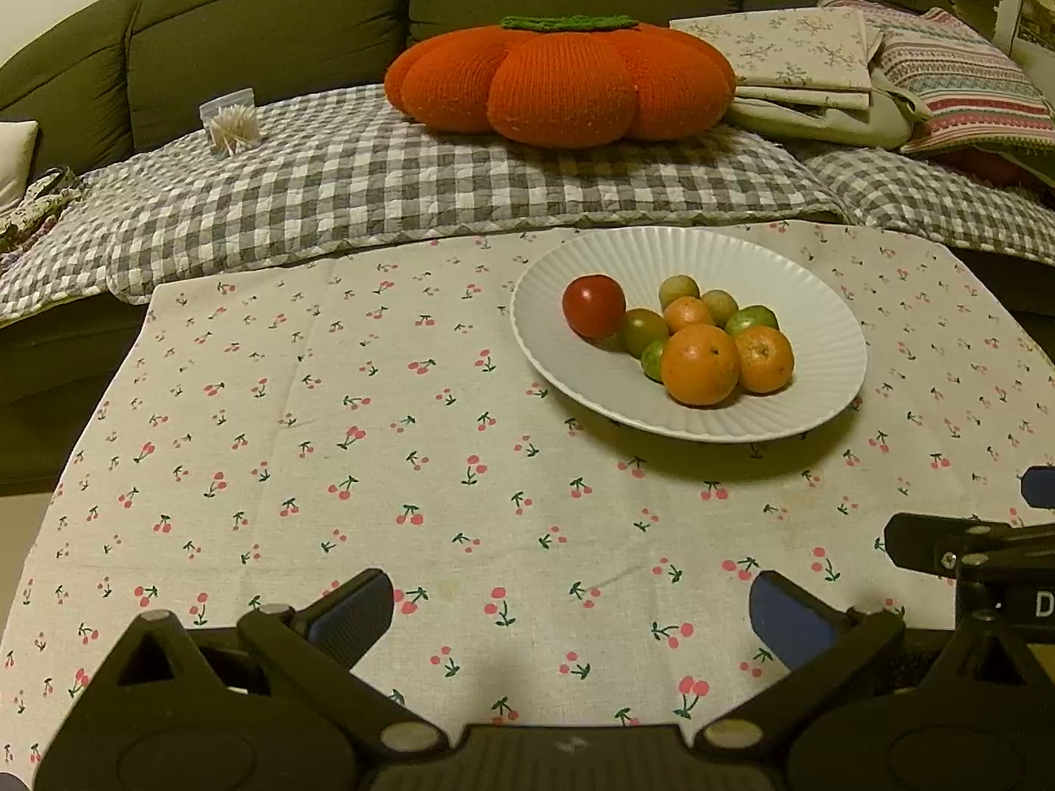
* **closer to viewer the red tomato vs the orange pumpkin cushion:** The red tomato
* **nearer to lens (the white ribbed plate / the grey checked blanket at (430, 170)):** The white ribbed plate
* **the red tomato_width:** 36 mm
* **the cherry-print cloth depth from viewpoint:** 295 mm
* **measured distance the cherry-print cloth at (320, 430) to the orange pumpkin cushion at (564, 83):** 334 mm
